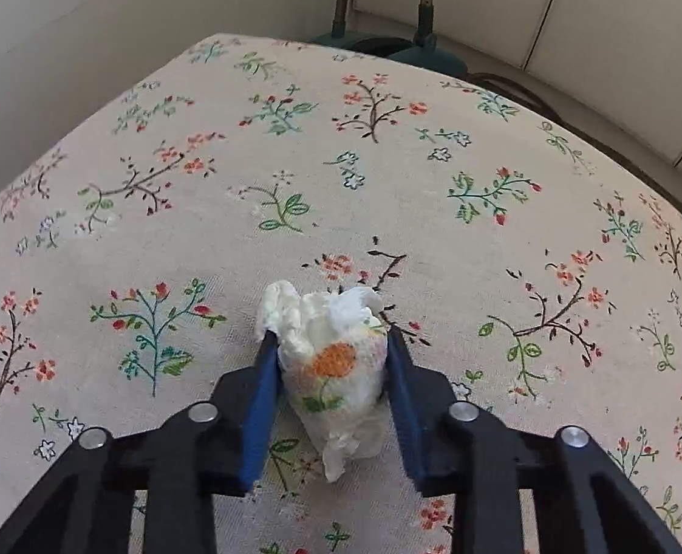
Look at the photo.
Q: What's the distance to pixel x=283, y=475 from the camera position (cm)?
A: Somewhere near 11 cm.
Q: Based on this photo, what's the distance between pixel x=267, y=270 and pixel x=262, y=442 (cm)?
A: ~7 cm
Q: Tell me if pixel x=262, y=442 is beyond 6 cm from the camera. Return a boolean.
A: true
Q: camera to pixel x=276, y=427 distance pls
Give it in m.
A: About 0.12 m from the camera.
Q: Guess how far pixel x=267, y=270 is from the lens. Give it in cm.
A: Estimated at 14 cm.
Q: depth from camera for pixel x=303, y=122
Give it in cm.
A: That's 18 cm.
